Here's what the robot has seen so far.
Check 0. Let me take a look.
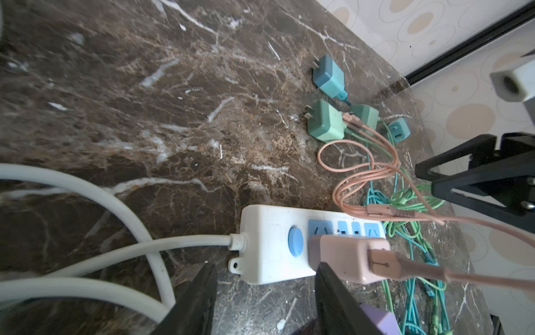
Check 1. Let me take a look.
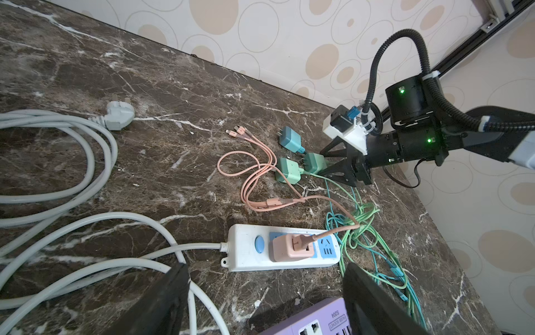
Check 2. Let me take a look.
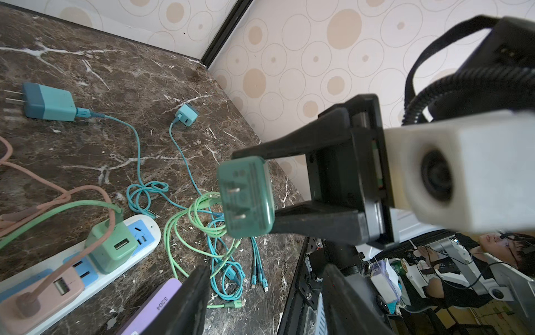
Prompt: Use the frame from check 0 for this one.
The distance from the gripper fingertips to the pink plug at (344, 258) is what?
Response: 6.4 centimetres

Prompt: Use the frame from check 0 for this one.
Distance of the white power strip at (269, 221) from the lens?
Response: 14.1 centimetres

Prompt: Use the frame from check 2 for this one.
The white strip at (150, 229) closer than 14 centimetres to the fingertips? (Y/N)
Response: N

